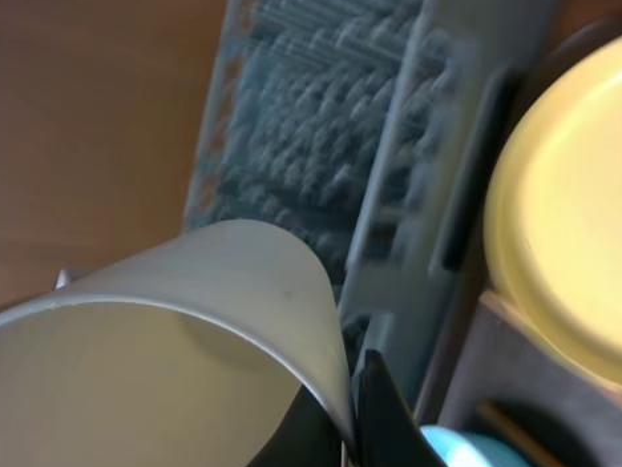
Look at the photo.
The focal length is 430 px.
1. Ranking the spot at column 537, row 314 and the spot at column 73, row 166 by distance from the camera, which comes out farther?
spot at column 73, row 166
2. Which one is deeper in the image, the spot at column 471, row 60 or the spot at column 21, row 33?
spot at column 21, row 33
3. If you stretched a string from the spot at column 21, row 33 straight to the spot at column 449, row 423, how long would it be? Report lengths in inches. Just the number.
32.5
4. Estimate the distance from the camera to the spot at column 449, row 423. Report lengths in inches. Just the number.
12.5
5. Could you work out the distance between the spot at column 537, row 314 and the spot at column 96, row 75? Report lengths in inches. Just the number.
31.1
